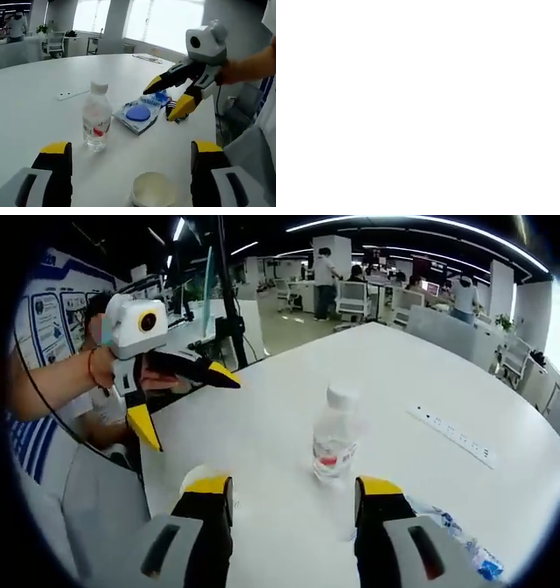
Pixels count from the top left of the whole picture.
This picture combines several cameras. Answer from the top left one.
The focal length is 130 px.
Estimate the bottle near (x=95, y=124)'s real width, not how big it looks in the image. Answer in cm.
approx. 5.7 cm

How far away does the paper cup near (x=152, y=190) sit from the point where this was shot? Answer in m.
approx. 0.155 m

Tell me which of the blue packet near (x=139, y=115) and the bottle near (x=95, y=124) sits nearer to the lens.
the bottle

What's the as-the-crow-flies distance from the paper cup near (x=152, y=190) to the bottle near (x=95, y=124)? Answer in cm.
approx. 16.2 cm

